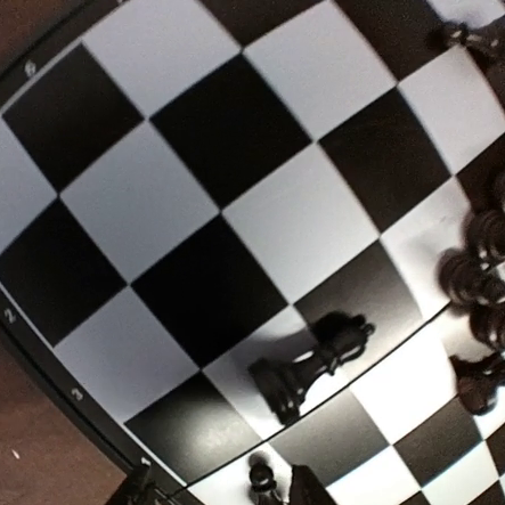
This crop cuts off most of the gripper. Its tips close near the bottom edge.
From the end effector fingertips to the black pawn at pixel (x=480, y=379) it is 8.7 centimeters.
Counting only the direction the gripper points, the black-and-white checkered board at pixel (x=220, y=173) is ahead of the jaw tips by 3.7 centimeters.
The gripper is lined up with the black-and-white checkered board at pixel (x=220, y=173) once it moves 0.1 centimeters to the left and 7.3 centimeters up.
